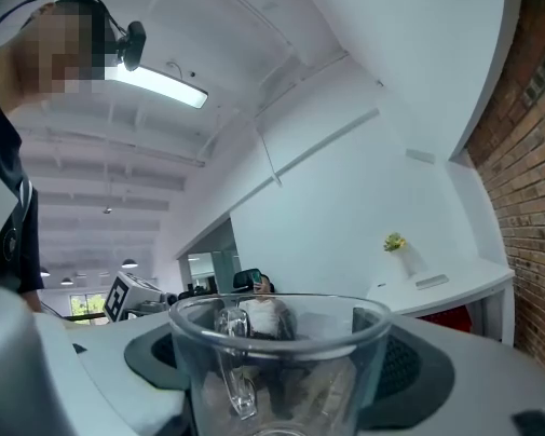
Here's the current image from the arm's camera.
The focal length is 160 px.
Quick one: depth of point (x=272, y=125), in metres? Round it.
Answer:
1.91 metres, roughly.
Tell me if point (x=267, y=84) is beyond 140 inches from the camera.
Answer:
no
